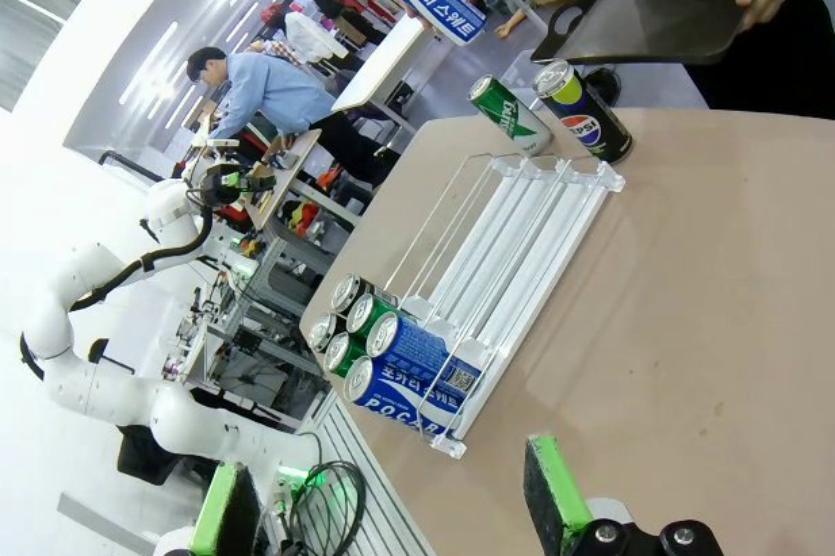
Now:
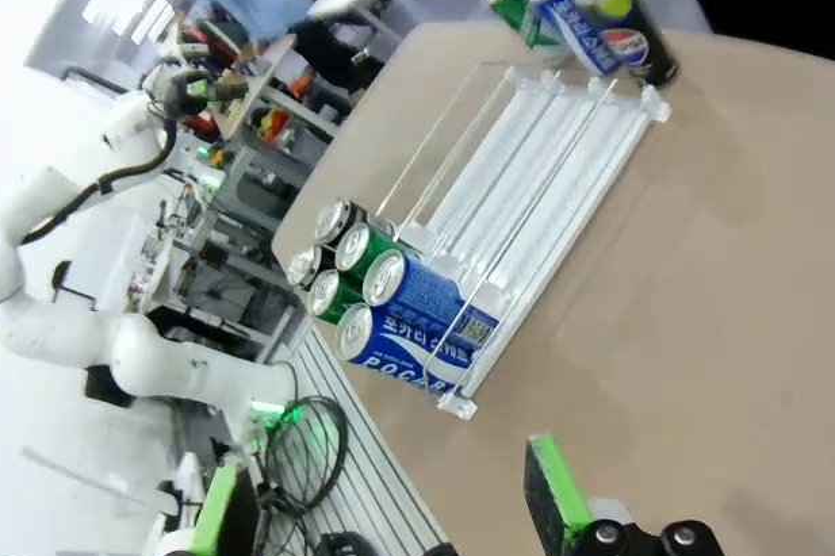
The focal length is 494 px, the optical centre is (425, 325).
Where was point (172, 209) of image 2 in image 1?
[206, 295]
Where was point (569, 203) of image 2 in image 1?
[541, 270]
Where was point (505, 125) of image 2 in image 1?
[493, 208]
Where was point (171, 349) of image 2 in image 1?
[206, 414]
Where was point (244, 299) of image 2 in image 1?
[276, 384]
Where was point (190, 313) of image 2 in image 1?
[223, 395]
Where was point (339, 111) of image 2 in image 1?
[364, 204]
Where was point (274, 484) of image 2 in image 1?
[296, 540]
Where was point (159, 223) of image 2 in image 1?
[193, 308]
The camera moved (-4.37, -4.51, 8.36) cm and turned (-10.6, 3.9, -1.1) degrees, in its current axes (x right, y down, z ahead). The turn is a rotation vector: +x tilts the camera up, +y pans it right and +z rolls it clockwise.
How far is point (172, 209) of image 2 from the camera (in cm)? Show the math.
Same point in image 1: (206, 295)
Lens distortion: too large to triangulate
Depth by eye: about 289.5 cm
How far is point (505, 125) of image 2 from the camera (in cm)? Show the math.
Same point in image 1: (493, 208)
Lens distortion: too large to triangulate
Depth by eye: about 59.4 cm
